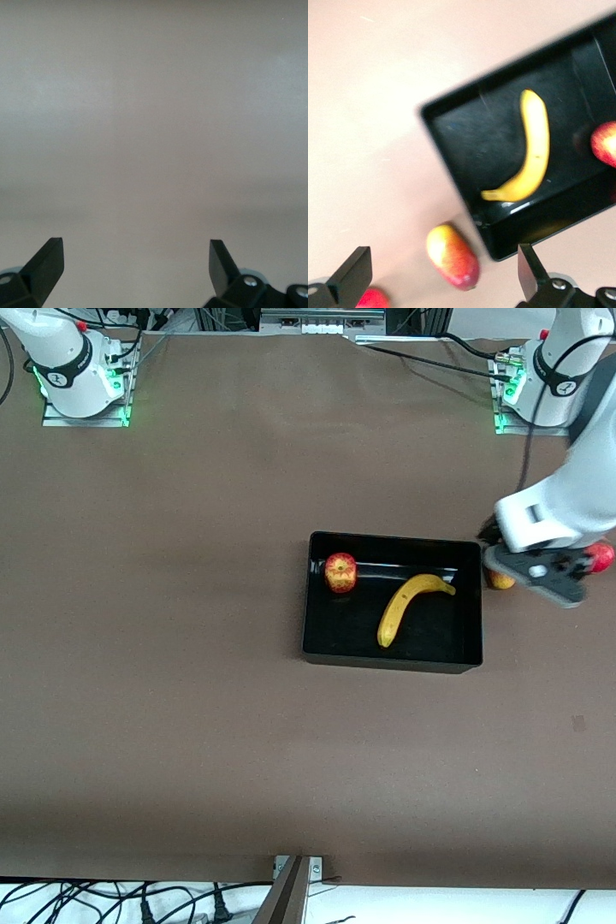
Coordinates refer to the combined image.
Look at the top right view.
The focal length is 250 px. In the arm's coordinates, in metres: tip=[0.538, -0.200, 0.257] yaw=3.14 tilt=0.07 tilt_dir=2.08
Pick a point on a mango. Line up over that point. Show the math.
Mango: at (452, 255)
Going straight down, the gripper lands at: (451, 170)
Gap right in the image ~ -0.002 m
Gap up in the image ~ -0.128 m
Image right, in the arm's axes = (cos(yaw), sin(yaw)) = (cos(3.14), sin(3.14)) = (-1.000, 0.002)
Image up, in the arm's axes = (-sin(yaw), cos(yaw)) = (-0.002, -1.000)
Move = gap right * image right + gap up * image up = -0.002 * (-1.000, 0.002) + (-0.128) * (-0.002, -1.000) = (0.002, 0.128) m
New position = tip + move = (0.538, -0.200) + (0.002, 0.128) = (0.540, -0.072) m
Distance to move = sqrt(0.002**2 + 0.128**2) = 0.128 m
Lined up to begin with (within 0.02 m)? 0.128 >= 0.02, so no
